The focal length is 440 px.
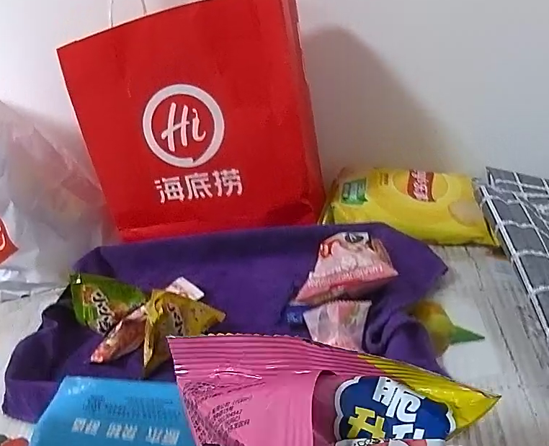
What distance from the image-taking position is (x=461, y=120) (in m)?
0.495

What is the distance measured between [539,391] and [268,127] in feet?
1.031

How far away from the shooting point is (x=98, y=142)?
438mm

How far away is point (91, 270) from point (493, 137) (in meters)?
0.492

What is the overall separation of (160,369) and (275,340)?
0.811ft

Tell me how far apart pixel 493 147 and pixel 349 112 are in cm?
18.2

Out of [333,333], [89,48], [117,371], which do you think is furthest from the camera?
[89,48]

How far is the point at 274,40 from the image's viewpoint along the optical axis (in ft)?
1.178

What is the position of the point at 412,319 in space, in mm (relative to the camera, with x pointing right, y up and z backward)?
(96, -65, -293)

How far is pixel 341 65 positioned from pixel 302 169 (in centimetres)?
16.2

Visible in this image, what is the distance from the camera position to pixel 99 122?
1.397 feet

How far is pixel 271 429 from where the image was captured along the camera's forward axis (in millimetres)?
101

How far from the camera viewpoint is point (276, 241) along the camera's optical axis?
446 mm

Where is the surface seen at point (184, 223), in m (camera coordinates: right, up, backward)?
(-0.096, 0.002, -0.471)

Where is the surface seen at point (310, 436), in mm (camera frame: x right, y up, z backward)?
(8, -50, -96)

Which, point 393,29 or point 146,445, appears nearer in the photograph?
point 146,445

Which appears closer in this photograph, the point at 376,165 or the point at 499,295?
the point at 499,295

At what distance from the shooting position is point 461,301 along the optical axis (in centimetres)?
35.6

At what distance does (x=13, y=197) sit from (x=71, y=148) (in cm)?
15.5

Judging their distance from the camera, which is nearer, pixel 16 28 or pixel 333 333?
pixel 333 333

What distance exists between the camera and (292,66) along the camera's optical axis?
37.5cm

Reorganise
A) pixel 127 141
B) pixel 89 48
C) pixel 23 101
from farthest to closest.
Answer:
pixel 23 101, pixel 127 141, pixel 89 48

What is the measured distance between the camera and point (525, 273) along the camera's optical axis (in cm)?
31.6
